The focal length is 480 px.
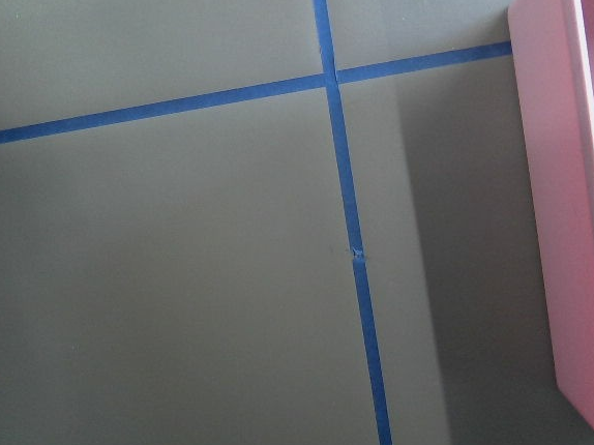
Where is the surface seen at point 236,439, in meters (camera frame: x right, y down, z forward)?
(-0.049, 0.176, 0.386)

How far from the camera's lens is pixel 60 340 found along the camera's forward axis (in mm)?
383

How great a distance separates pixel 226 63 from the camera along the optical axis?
1.188 feet

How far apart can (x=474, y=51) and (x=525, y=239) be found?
0.14 meters

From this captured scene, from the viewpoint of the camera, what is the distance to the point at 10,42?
365 mm

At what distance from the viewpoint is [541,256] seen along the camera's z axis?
362 millimetres

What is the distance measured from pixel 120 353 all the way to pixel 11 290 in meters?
0.10

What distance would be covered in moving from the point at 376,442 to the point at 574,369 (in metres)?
0.16

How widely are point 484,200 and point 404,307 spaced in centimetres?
10.2

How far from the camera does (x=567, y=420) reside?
377 mm

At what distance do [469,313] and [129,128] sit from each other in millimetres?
297

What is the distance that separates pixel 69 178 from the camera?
372 millimetres

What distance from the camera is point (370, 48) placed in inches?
14.11

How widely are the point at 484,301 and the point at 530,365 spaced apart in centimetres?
6.2

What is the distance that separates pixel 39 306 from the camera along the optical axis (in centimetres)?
38.1

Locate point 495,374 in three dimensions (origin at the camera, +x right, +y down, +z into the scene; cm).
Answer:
(15.4, 11.8, 37.6)

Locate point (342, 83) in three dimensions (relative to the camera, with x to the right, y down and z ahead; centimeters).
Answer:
(3.3, -10.4, 36.1)

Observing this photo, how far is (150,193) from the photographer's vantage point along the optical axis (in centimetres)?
37.2
